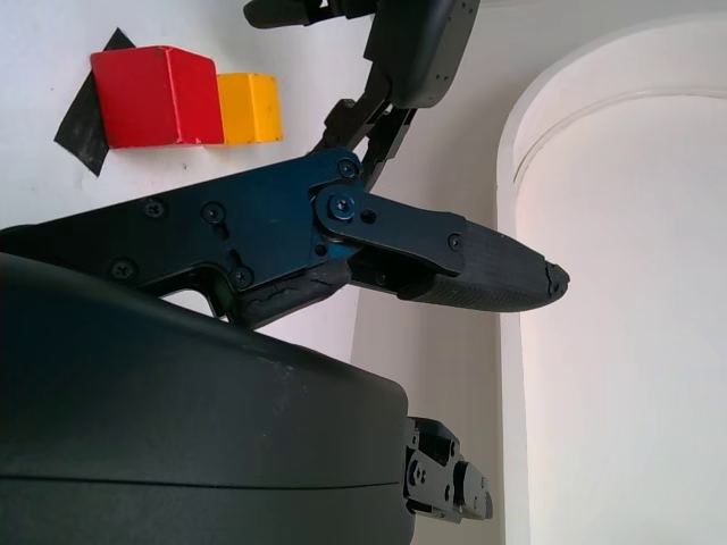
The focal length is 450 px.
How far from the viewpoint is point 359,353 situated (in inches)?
26.75

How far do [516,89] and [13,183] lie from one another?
79.4 cm

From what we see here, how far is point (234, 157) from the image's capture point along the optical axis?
38.1 centimetres

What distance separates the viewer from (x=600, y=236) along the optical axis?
25.89 inches

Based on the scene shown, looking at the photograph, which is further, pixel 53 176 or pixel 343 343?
pixel 343 343

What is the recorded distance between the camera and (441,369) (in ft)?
2.096

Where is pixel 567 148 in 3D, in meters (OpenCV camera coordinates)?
(0.318, -0.206, 0.726)

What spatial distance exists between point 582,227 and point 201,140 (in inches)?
23.03

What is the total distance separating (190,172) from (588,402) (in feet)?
1.770

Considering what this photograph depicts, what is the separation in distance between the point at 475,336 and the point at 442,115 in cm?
42.5

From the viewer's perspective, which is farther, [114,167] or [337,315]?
[337,315]

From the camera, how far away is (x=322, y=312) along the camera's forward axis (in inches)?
22.88

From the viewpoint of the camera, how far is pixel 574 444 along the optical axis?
56.0 cm

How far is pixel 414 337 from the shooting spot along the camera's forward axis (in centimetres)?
66.6

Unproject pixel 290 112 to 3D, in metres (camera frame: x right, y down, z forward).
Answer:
(-0.092, -0.180, 0.497)

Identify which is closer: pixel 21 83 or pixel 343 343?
pixel 21 83

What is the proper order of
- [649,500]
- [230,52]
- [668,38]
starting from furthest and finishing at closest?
1. [668,38]
2. [649,500]
3. [230,52]

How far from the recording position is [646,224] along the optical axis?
2.137ft

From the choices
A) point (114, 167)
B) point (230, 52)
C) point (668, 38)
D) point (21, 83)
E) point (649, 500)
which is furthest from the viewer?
point (668, 38)

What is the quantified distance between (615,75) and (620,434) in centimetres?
56.9

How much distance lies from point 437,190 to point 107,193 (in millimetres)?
589

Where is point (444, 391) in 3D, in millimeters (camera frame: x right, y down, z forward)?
(101, 165, 626)

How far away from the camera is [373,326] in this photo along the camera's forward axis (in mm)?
688
